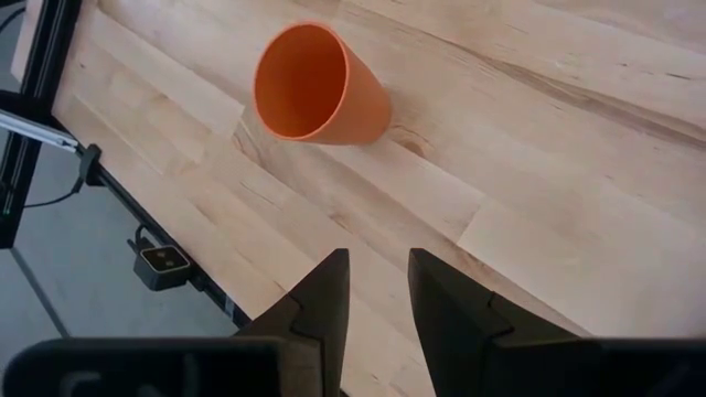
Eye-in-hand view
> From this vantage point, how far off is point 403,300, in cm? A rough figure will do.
31
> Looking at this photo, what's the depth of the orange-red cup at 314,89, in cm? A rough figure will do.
30
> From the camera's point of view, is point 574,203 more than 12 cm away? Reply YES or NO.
YES
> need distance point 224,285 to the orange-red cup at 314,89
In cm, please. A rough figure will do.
25
